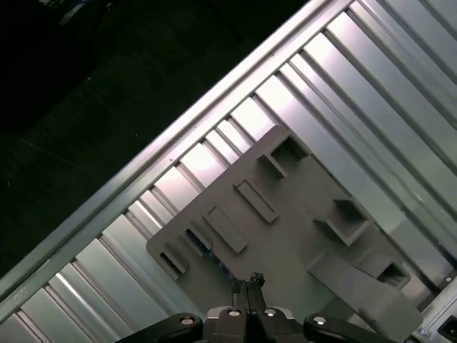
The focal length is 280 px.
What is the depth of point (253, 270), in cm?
31.1
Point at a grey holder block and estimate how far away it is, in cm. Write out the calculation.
Location: (376, 301)
Opposite edges: (353, 309), (378, 280)
Apparent size = sqrt((378 - 353)**2 + (309 - 280)**2) = 38 px
True size ~ 2.7 cm
Distance from the camera = focal length * true size / apparent size = 280 * 2.7 / 38 = 19.9 cm
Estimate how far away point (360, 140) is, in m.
0.332
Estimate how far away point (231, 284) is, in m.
0.311
